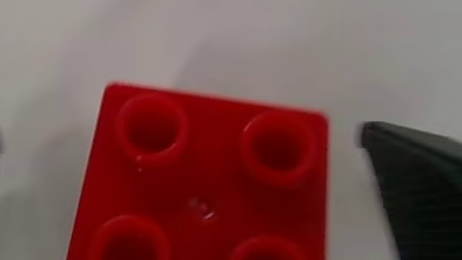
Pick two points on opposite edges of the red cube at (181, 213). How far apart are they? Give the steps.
Physical span ≈ 4.0 cm
Edges: (81, 198), (325, 237)
Span in the image = √((325 − 81)² + (237 − 198)²) = 247 px
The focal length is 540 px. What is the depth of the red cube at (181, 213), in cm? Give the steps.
Depth = focal length × physical span ÷ span in the image = 540 × 4.0 ÷ 247 = 8.7 cm
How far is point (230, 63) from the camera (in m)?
0.130
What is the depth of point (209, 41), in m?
0.132
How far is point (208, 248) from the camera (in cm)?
8.4
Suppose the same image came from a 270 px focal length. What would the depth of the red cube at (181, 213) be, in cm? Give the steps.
Depth = focal length × physical span ÷ span in the image = 270 × 4.0 ÷ 247 = 4.4 cm
